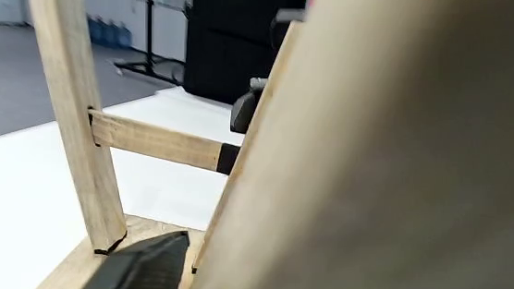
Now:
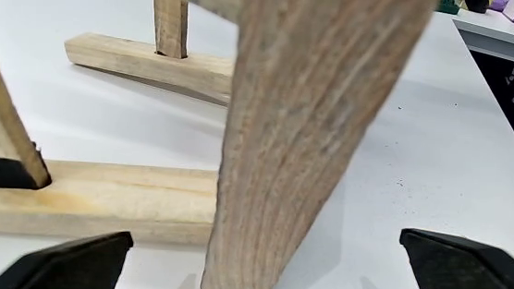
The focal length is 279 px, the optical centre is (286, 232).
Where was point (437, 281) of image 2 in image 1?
on the gripper
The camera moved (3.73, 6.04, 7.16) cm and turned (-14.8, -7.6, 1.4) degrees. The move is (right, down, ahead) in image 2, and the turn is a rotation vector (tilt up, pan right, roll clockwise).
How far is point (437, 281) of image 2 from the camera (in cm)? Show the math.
Same point in image 1: it moves with the camera, so can't triangulate
Depth ~ 8.0 cm
